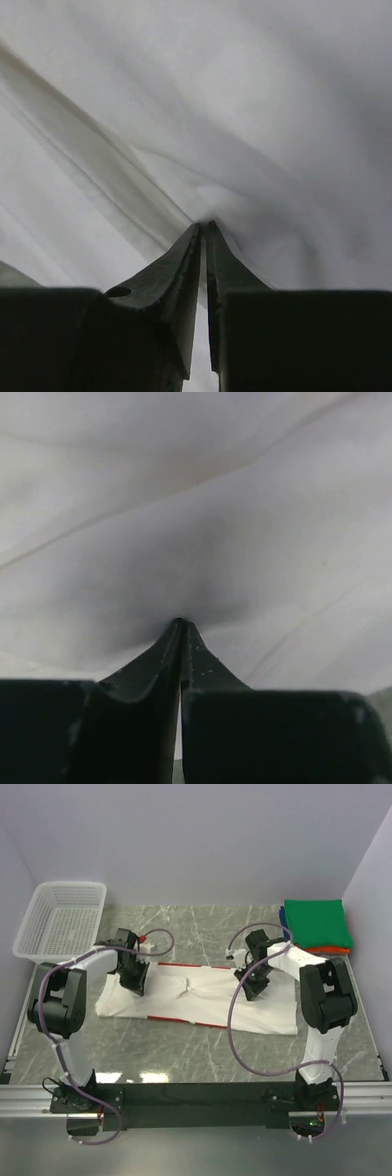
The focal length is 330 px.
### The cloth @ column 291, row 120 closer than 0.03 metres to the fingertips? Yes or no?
No.

